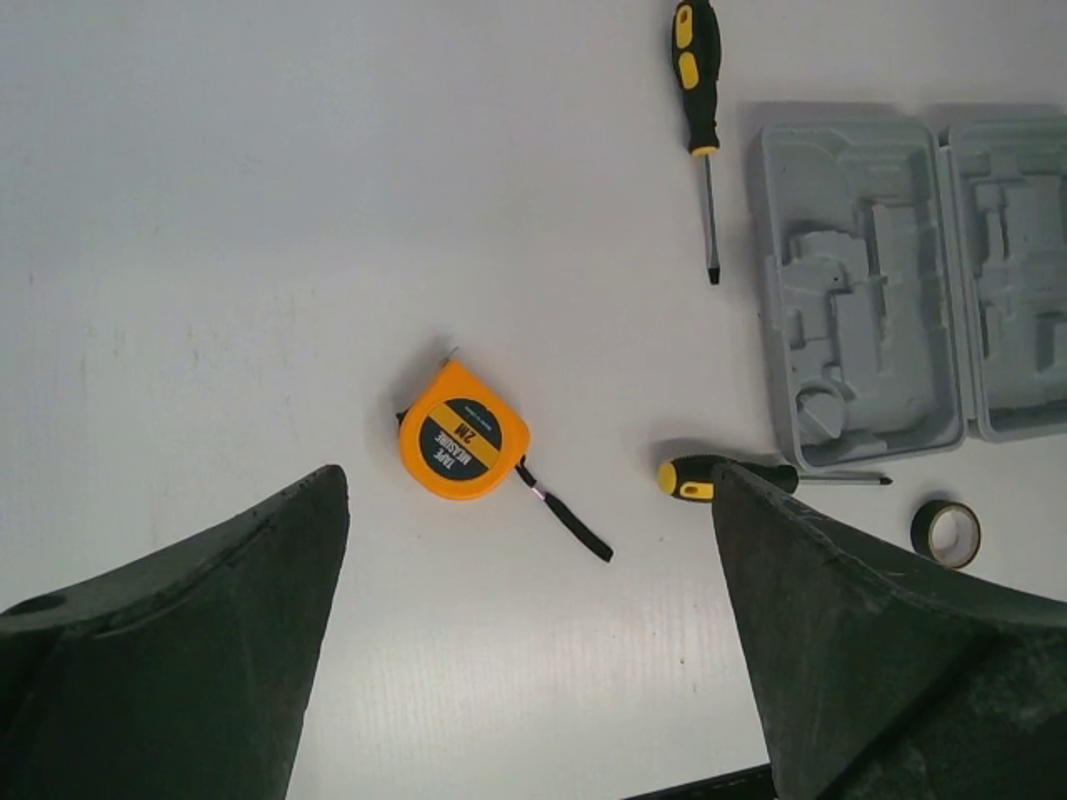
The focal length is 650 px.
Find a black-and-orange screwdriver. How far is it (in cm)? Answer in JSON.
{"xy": [694, 32], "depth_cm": 35.2}
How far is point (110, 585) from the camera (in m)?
0.08
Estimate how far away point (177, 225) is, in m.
0.31
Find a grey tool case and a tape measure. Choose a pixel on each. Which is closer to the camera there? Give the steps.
Grey tool case: pixel (912, 250), depth ≈ 39.7 cm
Tape measure: pixel (464, 437), depth ≈ 32.0 cm
Compare the depths: 32.0 < 39.7
Closer to the camera: tape measure
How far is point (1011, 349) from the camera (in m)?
0.41
